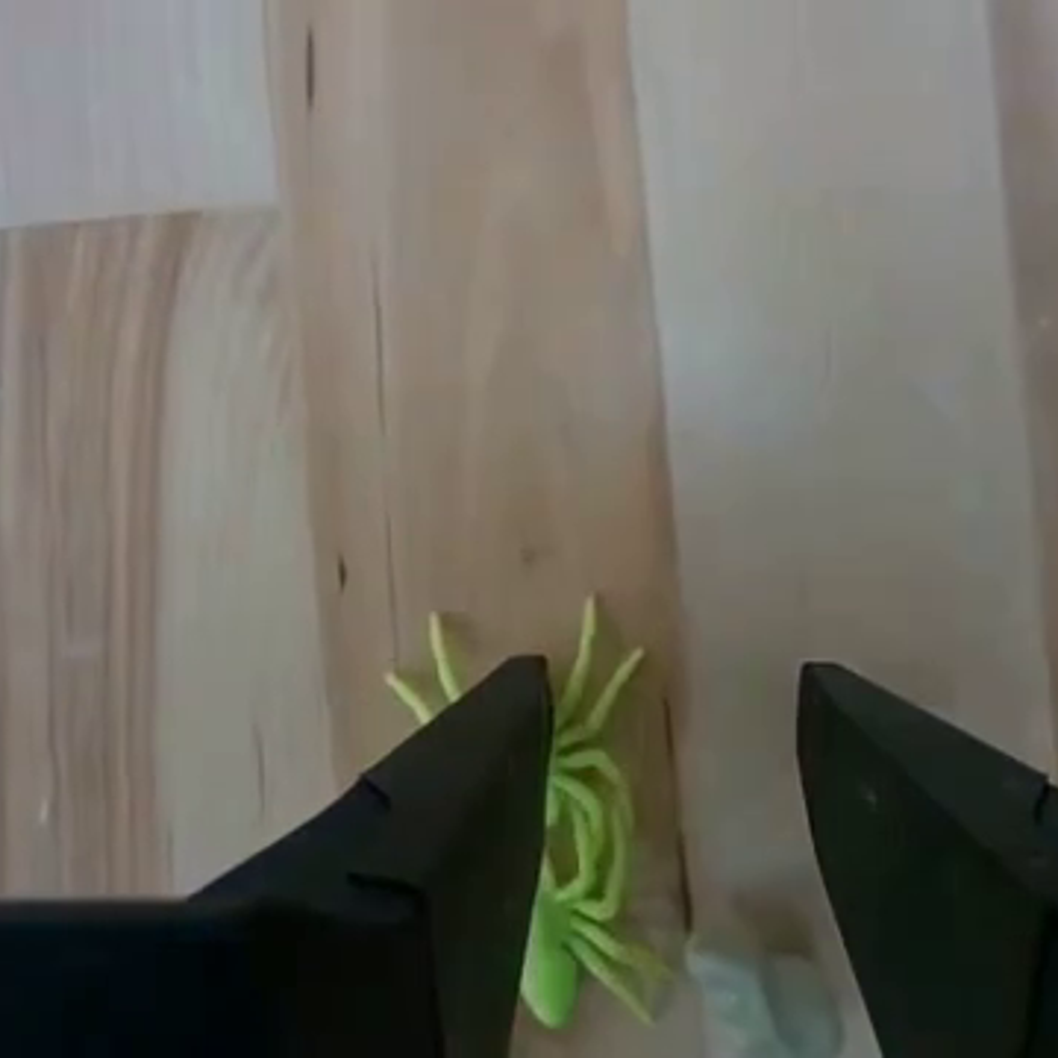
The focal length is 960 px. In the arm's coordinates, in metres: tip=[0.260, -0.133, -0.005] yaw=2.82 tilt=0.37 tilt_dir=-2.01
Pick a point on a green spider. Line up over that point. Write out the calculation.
Green spider: at (574, 944)
Spot straight below the gripper: (670, 699)
Gap right in the image ≈ -0.011 m
Gap up in the image ≈ -0.029 m
Image right, in the arm's axes = (cos(yaw), sin(yaw)) = (cos(2.82), sin(2.82)) = (-0.949, 0.316)
Image up, in the arm's axes = (-sin(yaw), cos(yaw)) = (-0.316, -0.949)
Move = gap right * image right + gap up * image up = -0.011 * (-0.949, 0.316) + (-0.029) * (-0.316, -0.949) = (0.020, 0.024) m
Target = tip + move = (0.260, -0.133) + (0.020, 0.024) = (0.280, -0.109) m
Length of the move = sqrt(0.020^2 + 0.024^2) = 0.031 m
Already lined up (within 0.02 m)? 0.031 >= 0.02, so no
